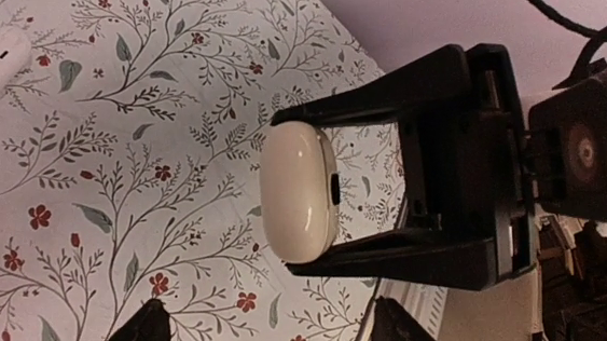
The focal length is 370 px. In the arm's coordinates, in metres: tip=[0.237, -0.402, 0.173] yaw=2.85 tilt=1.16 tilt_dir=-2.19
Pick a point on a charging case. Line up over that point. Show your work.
Charging case: pixel (299, 178)
Spot straight below the gripper: (119, 328)
Offset right in the image ≈ 0.010 m
Offset up in the image ≈ 0.046 m
Image right, in the arm's axes = (cos(yaw), sin(yaw)) = (cos(2.85), sin(2.85)) = (-0.958, 0.287)
Image up, in the arm's axes = (-sin(yaw), cos(yaw)) = (-0.287, -0.958)
Move = offset right × image right + offset up × image up = 0.010 × (-0.958, 0.287) + 0.046 × (-0.287, -0.958) = (-0.023, -0.041) m
New position = tip + move = (0.237, -0.402) + (-0.023, -0.041) = (0.214, -0.443) m
Distance to move = √((-0.023)² + (-0.041)²) = 0.047 m
Lined up already (within 0.02 m)? 0.047 ≥ 0.02, so no
